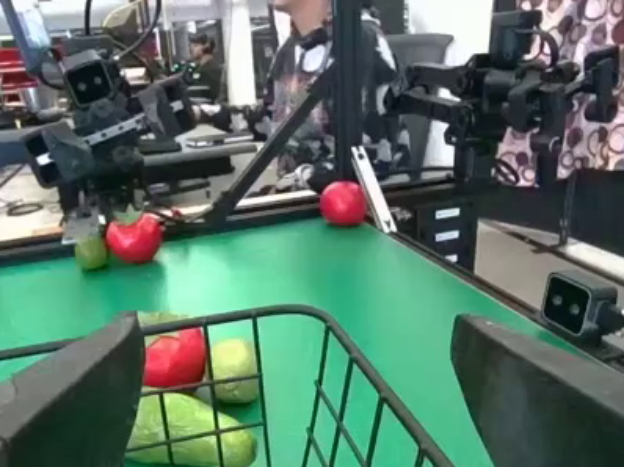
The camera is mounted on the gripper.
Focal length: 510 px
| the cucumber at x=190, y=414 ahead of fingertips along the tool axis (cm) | 16.9 |
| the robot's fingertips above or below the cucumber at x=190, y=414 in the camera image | above |
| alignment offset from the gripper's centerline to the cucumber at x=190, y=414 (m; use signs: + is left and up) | (+0.052, -0.155) |
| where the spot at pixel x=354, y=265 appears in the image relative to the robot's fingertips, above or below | above |
